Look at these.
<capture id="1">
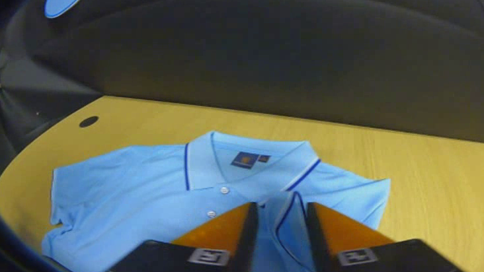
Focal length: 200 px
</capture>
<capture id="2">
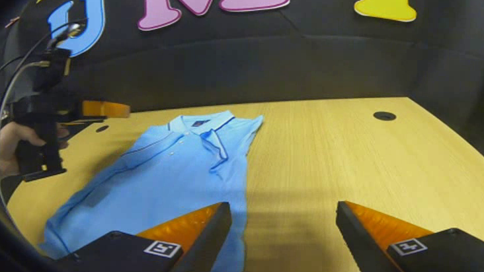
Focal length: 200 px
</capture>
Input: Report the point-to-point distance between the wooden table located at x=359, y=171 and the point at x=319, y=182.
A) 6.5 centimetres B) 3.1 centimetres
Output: A
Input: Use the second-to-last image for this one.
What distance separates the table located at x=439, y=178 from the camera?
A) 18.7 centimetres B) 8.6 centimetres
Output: A
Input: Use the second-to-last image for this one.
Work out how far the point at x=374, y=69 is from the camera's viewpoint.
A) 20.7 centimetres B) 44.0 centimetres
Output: A
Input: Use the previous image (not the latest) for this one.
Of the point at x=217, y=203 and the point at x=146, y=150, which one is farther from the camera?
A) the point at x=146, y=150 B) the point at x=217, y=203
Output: A
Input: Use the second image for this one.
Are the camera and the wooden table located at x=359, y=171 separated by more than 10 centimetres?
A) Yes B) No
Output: A
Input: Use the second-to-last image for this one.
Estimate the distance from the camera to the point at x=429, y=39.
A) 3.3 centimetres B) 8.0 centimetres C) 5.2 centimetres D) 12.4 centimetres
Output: D
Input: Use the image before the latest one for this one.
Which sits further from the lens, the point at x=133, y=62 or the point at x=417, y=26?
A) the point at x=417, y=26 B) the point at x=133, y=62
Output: B
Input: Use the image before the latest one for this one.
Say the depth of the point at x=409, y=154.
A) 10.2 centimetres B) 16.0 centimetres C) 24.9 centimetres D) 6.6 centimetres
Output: C
